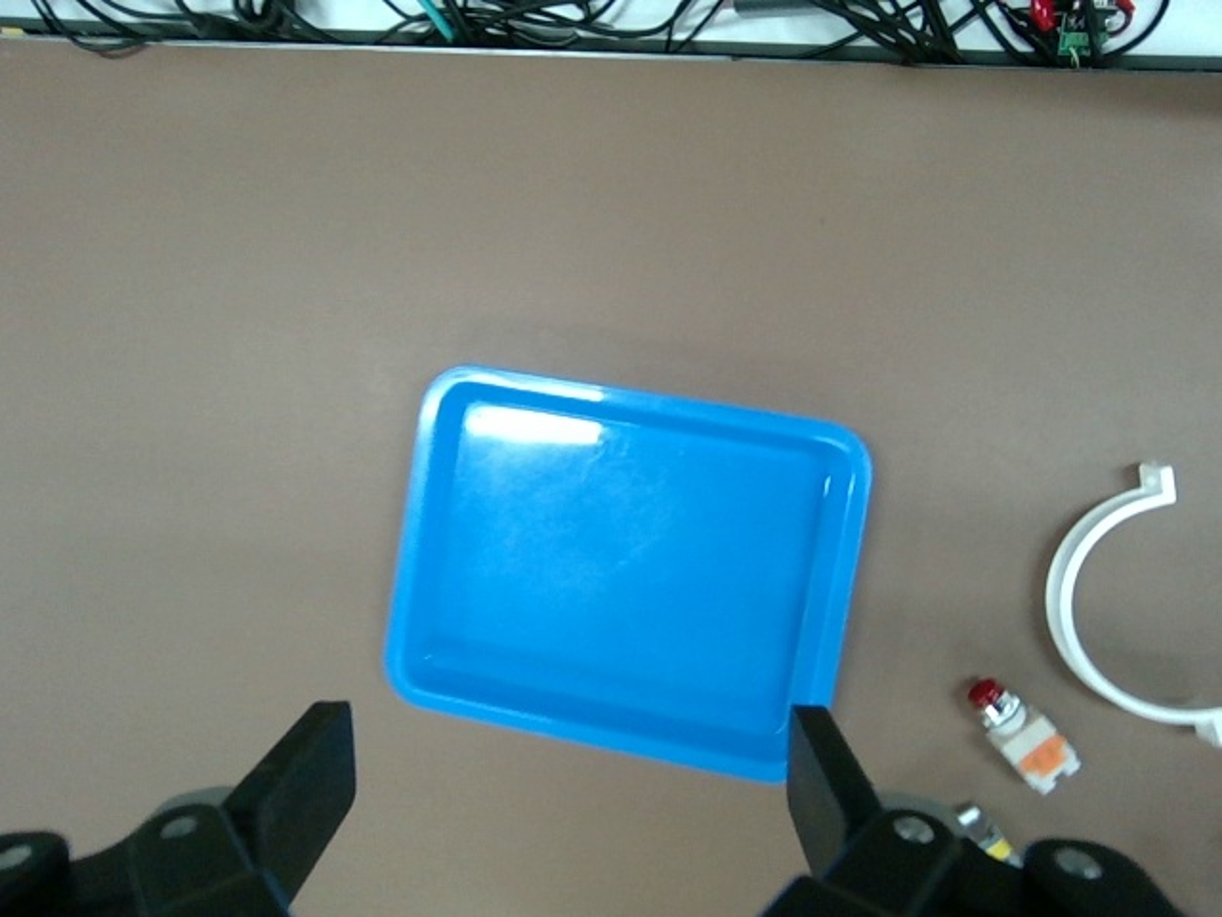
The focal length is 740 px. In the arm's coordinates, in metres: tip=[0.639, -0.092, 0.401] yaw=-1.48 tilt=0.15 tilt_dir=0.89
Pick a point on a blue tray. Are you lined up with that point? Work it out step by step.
Blue tray: at (631, 562)
Where the gripper would land: (662, 556)
Offset right in the image ≈ -0.025 m
Offset up in the image ≈ -0.005 m
Image right, in the arm's axes = (cos(yaw), sin(yaw)) = (cos(-1.48), sin(-1.48)) = (0.091, -0.996)
Image up, in the arm's axes = (-sin(yaw), cos(yaw)) = (0.996, 0.091)
Move = offset right × image right + offset up × image up = -0.025 × (0.091, -0.996) + (-0.005) × (0.996, 0.091) = (-0.007, 0.024) m
Target = tip + move = (0.639, -0.092) + (-0.007, 0.024) = (0.632, -0.068) m
Distance to move = √((-0.007)² + 0.024²) = 0.025 m
Lined up (within 0.02 m)? 0.025 ≥ 0.02, so no
